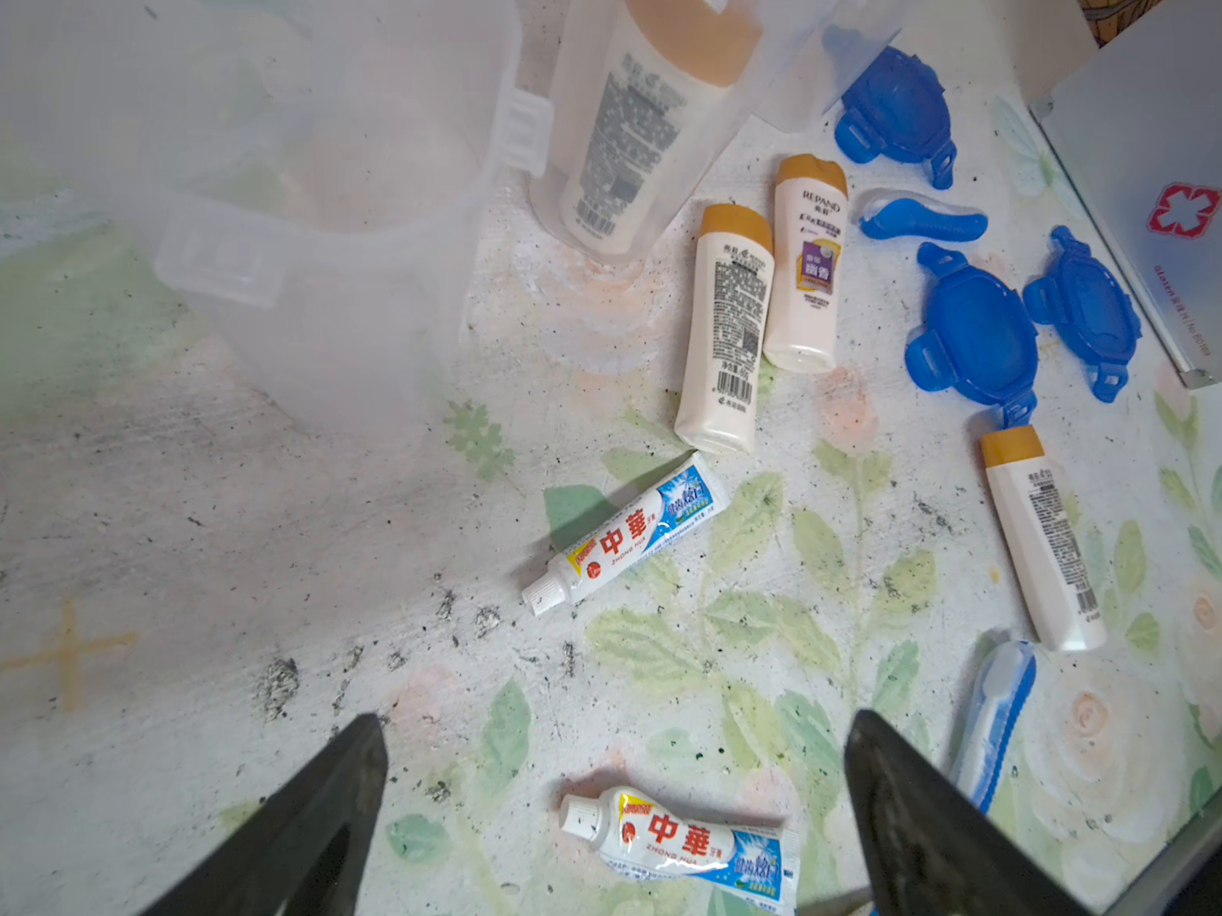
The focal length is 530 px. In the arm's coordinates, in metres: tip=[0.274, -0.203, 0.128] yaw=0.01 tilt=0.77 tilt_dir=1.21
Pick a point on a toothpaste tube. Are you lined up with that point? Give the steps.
Toothpaste tube: at (651, 845)
Spot straight below the gripper: (521, 659)
Gap right in the image ≈ 0.049 m
Gap up in the image ≈ -0.062 m
Image right, in the arm's axes = (cos(yaw), sin(yaw)) = (cos(0.01), sin(0.01)) = (1.000, 0.010)
Image up, in the arm's axes = (-sin(yaw), cos(yaw)) = (-0.010, 1.000)
Move = gap right × image right + gap up × image up = 0.049 × (1.000, 0.010) + (-0.062) × (-0.010, 1.000) = (0.050, -0.062) m
Target = tip + move = (0.274, -0.203) + (0.050, -0.062) = (0.324, -0.265) m
Distance to move = √(0.050² + (-0.062)²) = 0.080 m
Lined up (within 0.02 m)? 0.080 ≥ 0.02, so no
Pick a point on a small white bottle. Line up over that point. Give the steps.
Small white bottle: at (808, 182)
Spot straight below the gripper: (521, 659)
Gap right in the image ≈ 0.146 m
Gap up in the image ≈ 0.228 m
Image right, in the arm's axes = (cos(yaw), sin(yaw)) = (cos(0.01), sin(0.01)) = (1.000, 0.010)
Image up, in the arm's axes = (-sin(yaw), cos(yaw)) = (-0.010, 1.000)
Move = gap right × image right + gap up × image up = 0.146 × (1.000, 0.010) + 0.228 × (-0.010, 1.000) = (0.144, 0.229) m
Target = tip + move = (0.274, -0.203) + (0.144, 0.229) = (0.418, 0.026) m
Distance to move = √(0.144² + 0.229²) = 0.271 m
Lined up before the move (within 0.02 m)? 0.271 ≥ 0.02, so no
